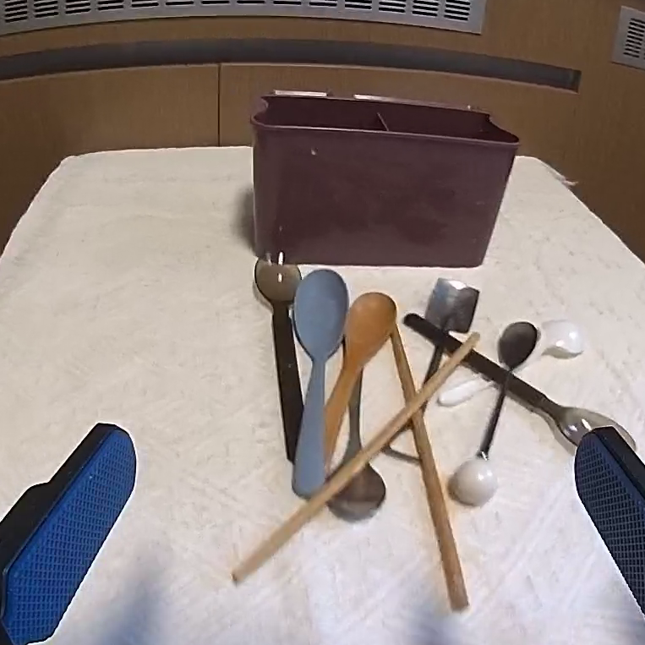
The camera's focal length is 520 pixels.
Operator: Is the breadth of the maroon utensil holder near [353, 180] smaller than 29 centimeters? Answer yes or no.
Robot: Yes
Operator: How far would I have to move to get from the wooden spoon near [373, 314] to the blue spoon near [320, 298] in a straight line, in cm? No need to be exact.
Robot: 3
